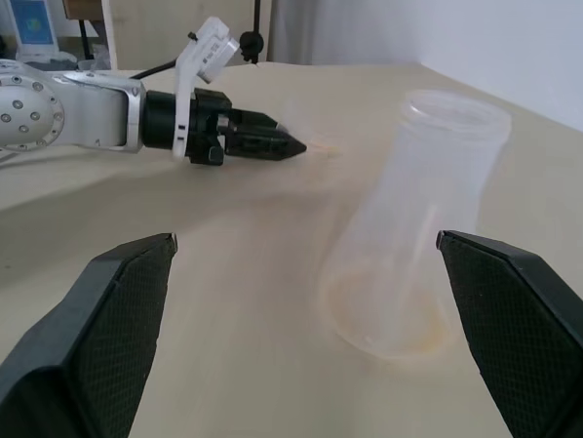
> depth from camera for pixel 478,251
Roughly 8.3 cm
> So is pixel 321,359 further from the camera than 10 cm, would you say? Answer yes or no.
Yes
> Could you estimate how far pixel 118,167 is from the camera?
Roughly 35.1 cm
> what depth is pixel 26,209 at
Roughly 28.7 cm
> Compute the norm of the vector from pixel 85,124 to pixel 478,251.
Roughly 30.0 cm
